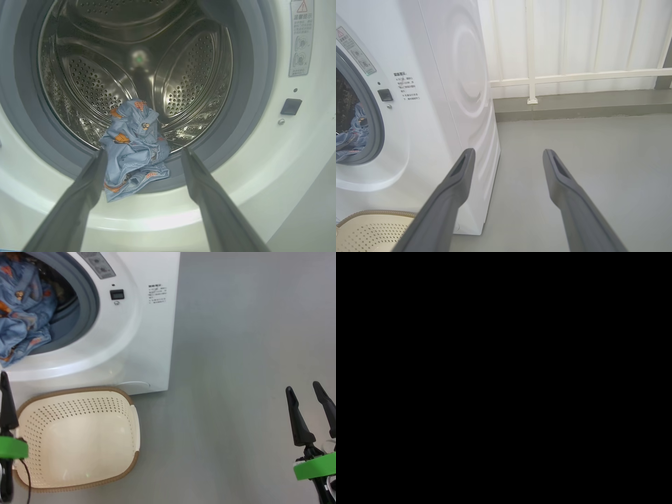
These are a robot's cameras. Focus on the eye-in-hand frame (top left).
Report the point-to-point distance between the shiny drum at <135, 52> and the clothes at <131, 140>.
~31.8 centimetres
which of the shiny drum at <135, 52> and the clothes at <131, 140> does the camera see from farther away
the shiny drum
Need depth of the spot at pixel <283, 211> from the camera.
~32.6 centimetres
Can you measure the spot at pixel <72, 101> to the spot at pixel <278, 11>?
~54.1 centimetres
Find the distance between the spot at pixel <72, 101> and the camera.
~52.5 centimetres
